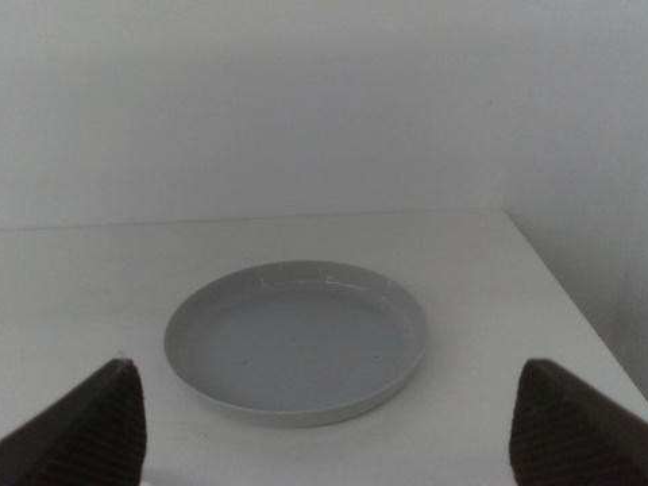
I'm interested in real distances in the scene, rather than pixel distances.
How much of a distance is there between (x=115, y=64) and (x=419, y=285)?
34.6 centimetres

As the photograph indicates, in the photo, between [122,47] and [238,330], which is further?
[122,47]

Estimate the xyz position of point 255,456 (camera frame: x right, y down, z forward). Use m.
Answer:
(-0.039, 0.122, 0.347)

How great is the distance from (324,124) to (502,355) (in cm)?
28.9

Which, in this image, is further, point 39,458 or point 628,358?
point 628,358

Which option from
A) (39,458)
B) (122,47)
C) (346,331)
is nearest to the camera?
(39,458)

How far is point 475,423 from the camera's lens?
1.218 feet

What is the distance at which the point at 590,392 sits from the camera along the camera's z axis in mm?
103

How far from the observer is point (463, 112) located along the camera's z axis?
61.0cm

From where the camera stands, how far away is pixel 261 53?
0.570 metres

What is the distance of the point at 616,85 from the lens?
610mm

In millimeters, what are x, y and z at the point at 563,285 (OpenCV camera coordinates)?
(267, 48, 703)

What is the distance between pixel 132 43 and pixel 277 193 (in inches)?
7.86

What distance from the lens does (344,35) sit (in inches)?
22.42

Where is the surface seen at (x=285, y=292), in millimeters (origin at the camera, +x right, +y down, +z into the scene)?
(-32, 41, 509)

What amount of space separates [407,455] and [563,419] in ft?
0.869

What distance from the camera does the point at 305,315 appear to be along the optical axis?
0.475 m

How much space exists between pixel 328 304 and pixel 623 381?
0.209 metres

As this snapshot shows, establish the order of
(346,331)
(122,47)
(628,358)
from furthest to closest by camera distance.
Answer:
(628,358) > (122,47) > (346,331)

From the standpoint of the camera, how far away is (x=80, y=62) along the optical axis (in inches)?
22.09

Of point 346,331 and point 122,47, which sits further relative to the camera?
point 122,47

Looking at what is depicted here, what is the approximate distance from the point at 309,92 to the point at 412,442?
0.355 meters

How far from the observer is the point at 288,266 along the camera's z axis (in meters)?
0.519
